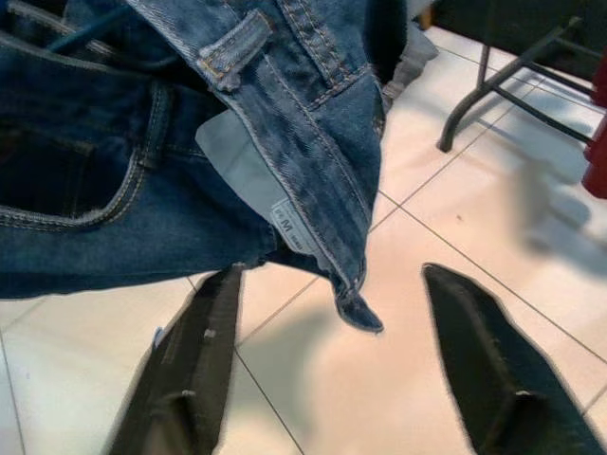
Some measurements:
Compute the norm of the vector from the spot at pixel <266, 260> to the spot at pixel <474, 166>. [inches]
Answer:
about 31.9 in
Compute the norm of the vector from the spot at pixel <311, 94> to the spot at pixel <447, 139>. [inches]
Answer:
about 34.3 in
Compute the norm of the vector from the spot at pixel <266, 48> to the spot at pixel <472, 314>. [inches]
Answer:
about 5.9 in
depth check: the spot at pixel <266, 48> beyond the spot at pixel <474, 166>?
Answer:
no
